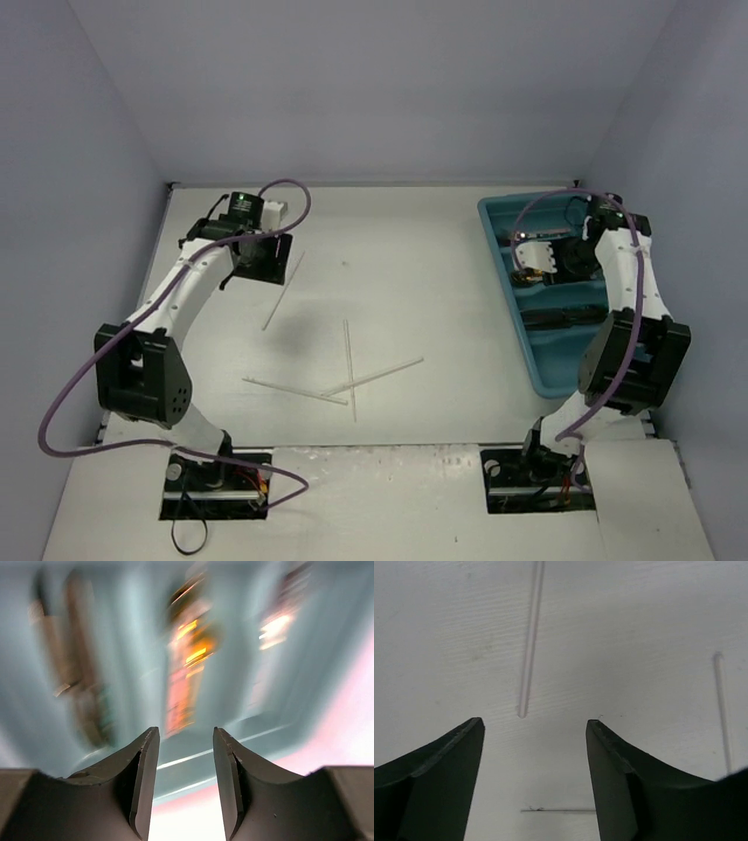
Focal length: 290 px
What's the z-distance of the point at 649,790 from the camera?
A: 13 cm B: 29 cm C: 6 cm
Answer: C
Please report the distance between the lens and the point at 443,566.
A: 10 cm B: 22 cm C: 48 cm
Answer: B
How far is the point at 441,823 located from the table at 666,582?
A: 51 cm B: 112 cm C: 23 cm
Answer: C
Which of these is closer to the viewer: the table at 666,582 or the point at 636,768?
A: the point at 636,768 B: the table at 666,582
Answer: A
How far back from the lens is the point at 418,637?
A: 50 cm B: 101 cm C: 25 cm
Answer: C
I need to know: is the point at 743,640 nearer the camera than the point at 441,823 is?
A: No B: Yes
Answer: A
